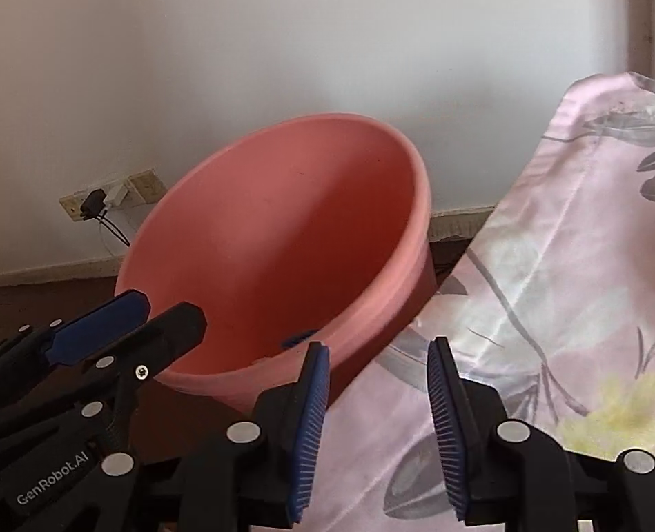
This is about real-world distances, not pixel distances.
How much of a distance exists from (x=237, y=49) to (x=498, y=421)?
0.69 metres

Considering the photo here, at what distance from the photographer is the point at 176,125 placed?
2.540ft

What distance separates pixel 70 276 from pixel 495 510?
1654 mm

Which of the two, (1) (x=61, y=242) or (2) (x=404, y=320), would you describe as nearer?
(2) (x=404, y=320)

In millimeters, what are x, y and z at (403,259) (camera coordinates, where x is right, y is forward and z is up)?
(35, 196, 3)

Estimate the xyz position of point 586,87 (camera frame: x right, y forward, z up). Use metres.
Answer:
(0.193, 0.257, 0.135)

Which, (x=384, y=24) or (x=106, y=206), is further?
(x=106, y=206)

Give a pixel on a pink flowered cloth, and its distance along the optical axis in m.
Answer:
(582, 272), 0.187 m

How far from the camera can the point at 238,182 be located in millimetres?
355

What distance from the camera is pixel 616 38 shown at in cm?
45.1

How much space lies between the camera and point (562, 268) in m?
0.19

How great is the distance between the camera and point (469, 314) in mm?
192

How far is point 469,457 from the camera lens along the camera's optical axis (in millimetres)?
74

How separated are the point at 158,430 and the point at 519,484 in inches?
40.37

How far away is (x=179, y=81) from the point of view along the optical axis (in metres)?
0.69

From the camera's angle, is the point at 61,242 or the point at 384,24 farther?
the point at 61,242

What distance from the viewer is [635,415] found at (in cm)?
13.7

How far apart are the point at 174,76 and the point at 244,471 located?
76.4 cm
